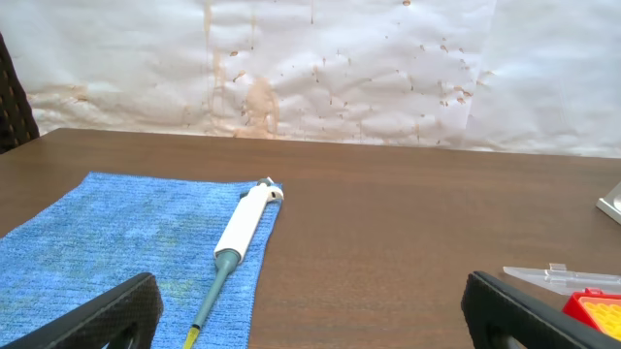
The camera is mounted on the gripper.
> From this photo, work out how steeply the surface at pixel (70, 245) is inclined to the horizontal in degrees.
0
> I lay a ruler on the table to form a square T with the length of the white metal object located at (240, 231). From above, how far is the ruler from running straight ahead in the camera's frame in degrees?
75
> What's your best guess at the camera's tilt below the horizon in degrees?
30
